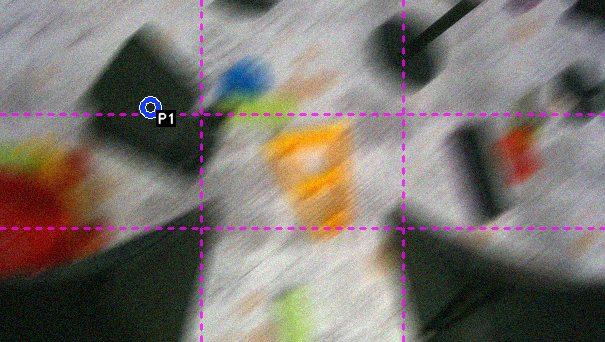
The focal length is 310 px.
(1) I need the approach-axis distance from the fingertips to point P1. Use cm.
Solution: 10
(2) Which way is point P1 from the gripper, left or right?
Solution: left
